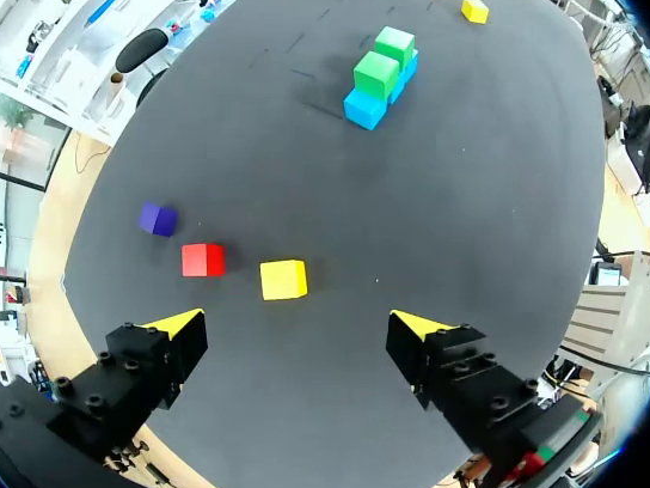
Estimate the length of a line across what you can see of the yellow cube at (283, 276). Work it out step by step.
True size ≈ 3.0 cm
Endpoints: (282, 261), (285, 299)
Size in the image = sqrt((285 - 282)^2 + (299 - 261)^2) = 38 px
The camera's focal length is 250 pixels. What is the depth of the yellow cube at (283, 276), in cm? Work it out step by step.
Distance = focal length * true size / size in the image = 250 * 3.0 / 38 = 19.7 cm
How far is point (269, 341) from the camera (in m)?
0.218
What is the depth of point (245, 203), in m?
0.247
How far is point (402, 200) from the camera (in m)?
0.207
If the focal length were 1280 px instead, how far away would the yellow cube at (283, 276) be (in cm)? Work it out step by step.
Distance = focal length * true size / size in the image = 1280 * 3.0 / 38 = 101.1 cm
